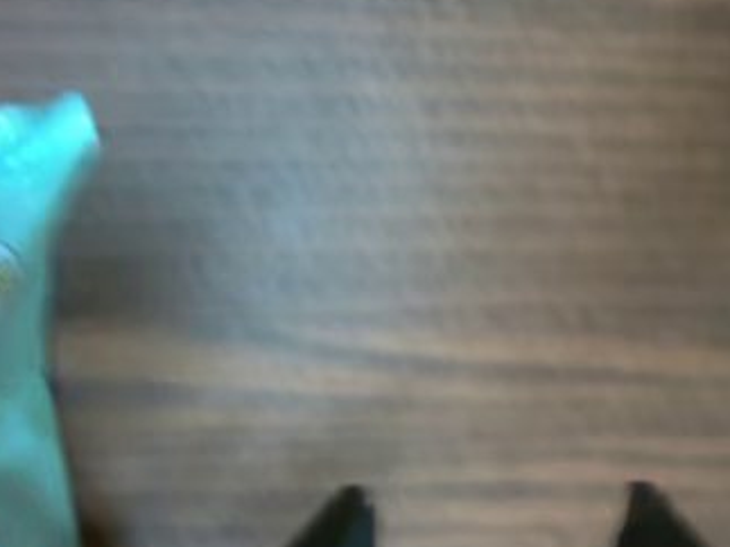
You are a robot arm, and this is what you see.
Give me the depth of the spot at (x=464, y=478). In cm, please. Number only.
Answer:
18.2
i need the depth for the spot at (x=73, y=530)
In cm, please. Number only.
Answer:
15.6
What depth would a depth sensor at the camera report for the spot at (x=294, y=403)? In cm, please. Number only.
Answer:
17.2
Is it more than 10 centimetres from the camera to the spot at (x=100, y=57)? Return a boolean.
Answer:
True
